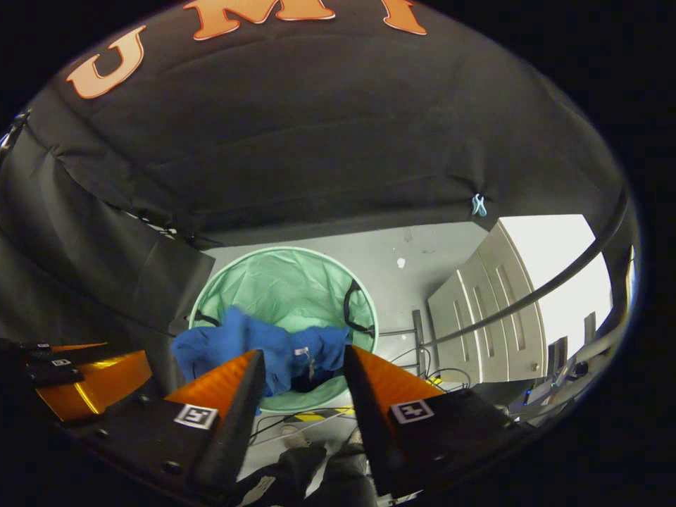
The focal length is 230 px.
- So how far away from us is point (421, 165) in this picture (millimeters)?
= 817
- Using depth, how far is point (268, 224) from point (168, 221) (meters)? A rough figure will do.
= 0.45
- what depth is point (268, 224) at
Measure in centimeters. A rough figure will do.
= 94
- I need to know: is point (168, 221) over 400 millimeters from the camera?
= Yep.
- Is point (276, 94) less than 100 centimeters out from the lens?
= Yep.
